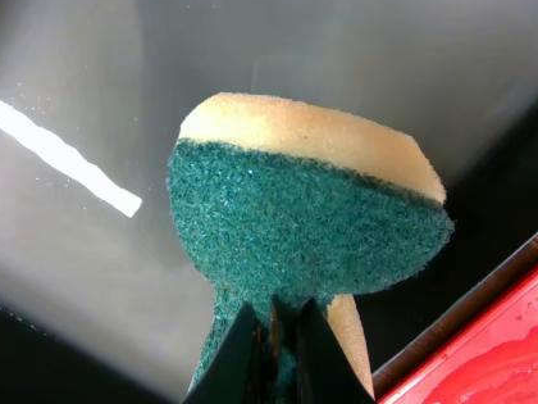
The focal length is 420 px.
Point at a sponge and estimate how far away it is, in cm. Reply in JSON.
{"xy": [305, 190], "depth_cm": 7.7}
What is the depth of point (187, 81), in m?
0.146
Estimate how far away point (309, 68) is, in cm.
14.2
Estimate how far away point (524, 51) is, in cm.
13.5
